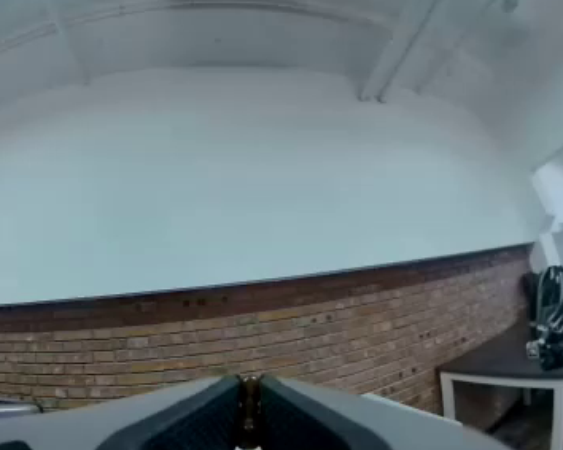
1. Depth-wise, which is further back, the spot at pixel (147, 240) or the spot at pixel (145, 78)?
(A) the spot at pixel (147, 240)
(B) the spot at pixel (145, 78)
(B) the spot at pixel (145, 78)
2. What's the camera's distance to the spot at pixel (123, 64)?
(A) 140.6 cm
(B) 38.8 cm
(C) 267.7 cm
(D) 73.9 cm
(A) 140.6 cm
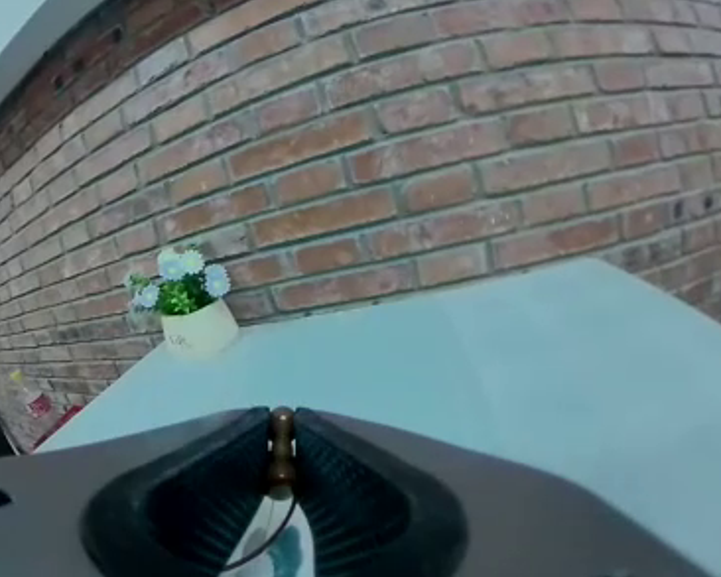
3. Depth-wise, which is further back, the spoon located at (282, 449) or the spot at pixel (144, 211)?
(A) the spot at pixel (144, 211)
(B) the spoon located at (282, 449)
(A) the spot at pixel (144, 211)
4. What's the camera's distance to the spot at pixel (140, 247)?
(A) 27.0 cm
(B) 46.3 cm
(B) 46.3 cm
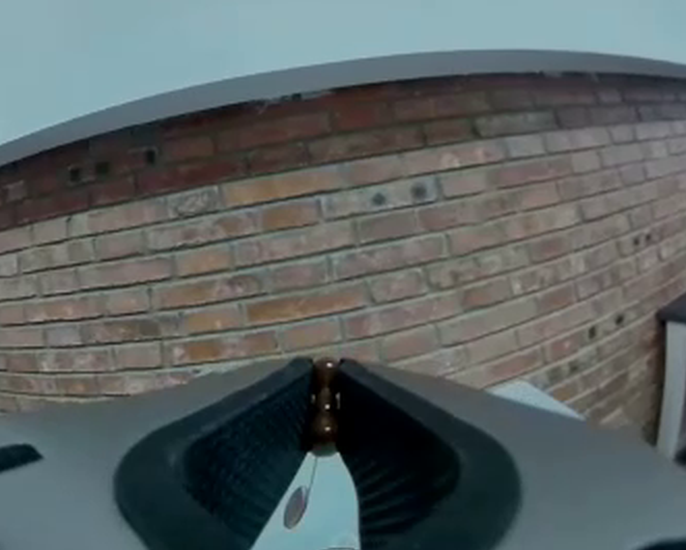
5. What's the camera's distance to the spot at pixel (488, 264)?
(A) 101.3 cm
(B) 164.5 cm
(C) 38.4 cm
(D) 62.4 cm
(D) 62.4 cm
